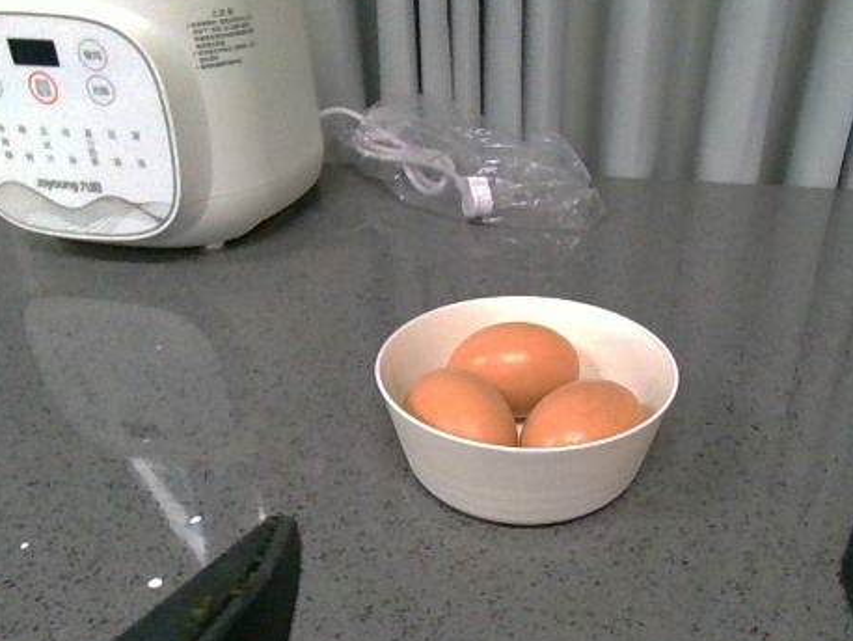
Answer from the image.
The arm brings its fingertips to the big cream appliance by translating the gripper 22.0 centimeters to the left, 1.7 centimeters up and 36.7 centimeters forward.
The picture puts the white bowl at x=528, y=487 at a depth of 25.5 centimeters.
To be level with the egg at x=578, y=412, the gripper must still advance 14.7 centimeters.
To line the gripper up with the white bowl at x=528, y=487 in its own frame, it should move 0.2 centimeters to the right and 9.2 centimeters down.
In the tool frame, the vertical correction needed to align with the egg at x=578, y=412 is 7.5 centimeters down.
